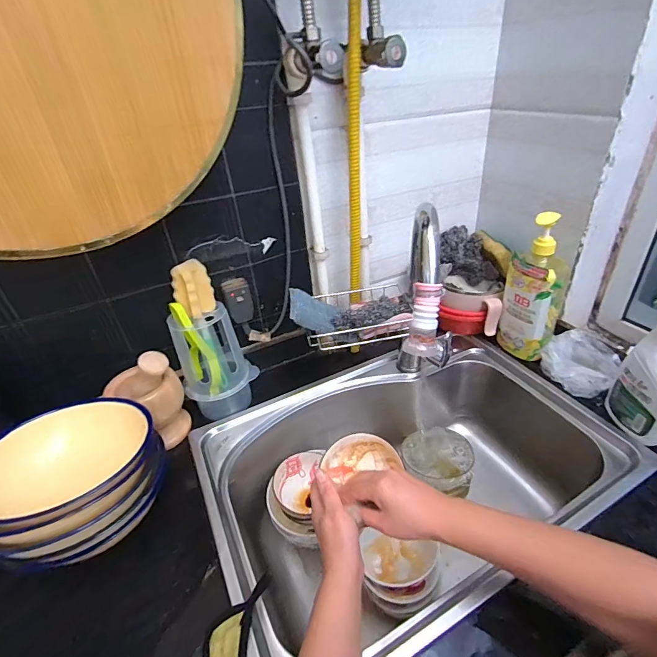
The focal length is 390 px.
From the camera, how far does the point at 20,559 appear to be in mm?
427

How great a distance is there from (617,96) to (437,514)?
0.627 metres

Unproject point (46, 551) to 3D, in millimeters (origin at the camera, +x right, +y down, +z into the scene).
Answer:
(-302, 240, 441)

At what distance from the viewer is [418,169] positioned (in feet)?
2.464

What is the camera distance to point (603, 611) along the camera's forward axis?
0.305 m

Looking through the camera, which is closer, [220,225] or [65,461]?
[65,461]

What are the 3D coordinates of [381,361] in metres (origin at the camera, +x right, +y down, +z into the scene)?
(0.111, 0.067, 0.789)

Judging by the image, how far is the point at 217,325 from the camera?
2.030ft

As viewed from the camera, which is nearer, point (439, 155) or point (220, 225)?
point (220, 225)

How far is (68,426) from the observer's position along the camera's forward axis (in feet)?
1.726

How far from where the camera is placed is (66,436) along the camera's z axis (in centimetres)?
52.3

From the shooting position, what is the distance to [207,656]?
396 millimetres

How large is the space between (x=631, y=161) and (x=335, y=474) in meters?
0.679

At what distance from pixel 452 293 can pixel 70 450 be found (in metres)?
0.656

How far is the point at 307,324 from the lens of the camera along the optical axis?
595 millimetres

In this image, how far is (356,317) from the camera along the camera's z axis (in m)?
0.593

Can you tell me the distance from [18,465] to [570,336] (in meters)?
0.837

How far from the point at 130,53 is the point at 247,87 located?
0.183m

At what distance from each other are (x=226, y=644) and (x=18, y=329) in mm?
475

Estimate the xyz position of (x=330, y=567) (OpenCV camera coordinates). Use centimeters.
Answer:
(0.4, 25.5, 41.3)

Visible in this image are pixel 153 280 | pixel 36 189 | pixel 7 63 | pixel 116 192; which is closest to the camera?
pixel 7 63

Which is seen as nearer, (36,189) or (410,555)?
(36,189)

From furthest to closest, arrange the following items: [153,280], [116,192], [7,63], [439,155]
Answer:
1. [439,155]
2. [153,280]
3. [116,192]
4. [7,63]
